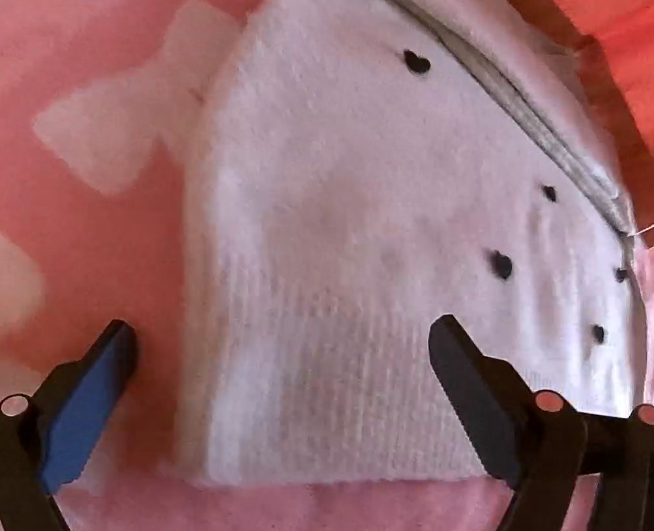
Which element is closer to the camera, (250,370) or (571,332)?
(250,370)

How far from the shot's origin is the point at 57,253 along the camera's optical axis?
0.097 meters

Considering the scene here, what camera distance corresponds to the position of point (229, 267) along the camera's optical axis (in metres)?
0.119

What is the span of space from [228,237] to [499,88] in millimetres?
238

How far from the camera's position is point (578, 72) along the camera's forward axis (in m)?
0.453

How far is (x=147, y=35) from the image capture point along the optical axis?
0.417 feet

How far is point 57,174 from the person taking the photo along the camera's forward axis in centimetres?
10.1

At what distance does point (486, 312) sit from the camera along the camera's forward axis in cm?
19.1

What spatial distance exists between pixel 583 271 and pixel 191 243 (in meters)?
0.294

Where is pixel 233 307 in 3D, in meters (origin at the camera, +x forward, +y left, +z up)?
(0.117, 0.028, -0.013)

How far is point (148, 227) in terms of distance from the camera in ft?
0.374

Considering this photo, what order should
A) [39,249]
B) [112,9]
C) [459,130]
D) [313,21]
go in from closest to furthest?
[39,249] → [112,9] → [313,21] → [459,130]

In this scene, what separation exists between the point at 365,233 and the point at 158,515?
12.4 cm

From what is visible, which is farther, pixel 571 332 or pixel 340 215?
pixel 571 332

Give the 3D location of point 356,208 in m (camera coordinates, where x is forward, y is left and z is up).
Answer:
(0.156, -0.012, 0.022)

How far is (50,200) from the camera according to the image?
98mm

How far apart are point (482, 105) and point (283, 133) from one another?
167mm

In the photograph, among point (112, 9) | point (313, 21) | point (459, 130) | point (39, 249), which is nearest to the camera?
point (39, 249)

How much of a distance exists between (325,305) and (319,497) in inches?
2.72

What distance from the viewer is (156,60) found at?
0.413 ft

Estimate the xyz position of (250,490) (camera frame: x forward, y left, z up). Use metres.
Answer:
(0.113, 0.022, -0.074)

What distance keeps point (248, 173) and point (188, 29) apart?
0.239 ft
